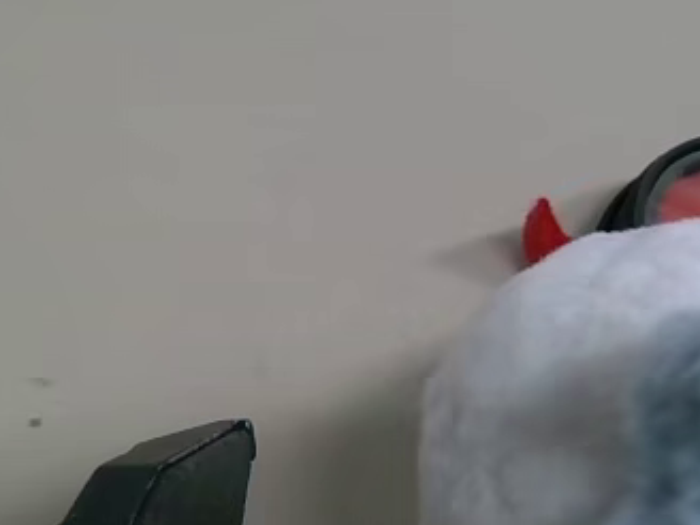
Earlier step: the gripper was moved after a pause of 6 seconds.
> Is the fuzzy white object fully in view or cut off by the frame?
It is cut off by the edge of the frame.
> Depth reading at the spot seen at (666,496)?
7.0 centimeters
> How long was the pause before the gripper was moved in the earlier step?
The pause was 6 seconds.
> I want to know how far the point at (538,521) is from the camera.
7.7 centimeters
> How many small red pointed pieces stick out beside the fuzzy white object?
There is one red pointed piece.
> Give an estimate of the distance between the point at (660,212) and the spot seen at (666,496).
14.1 centimeters
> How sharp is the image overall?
Soft and slightly blurry
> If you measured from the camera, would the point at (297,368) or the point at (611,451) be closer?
the point at (611,451)
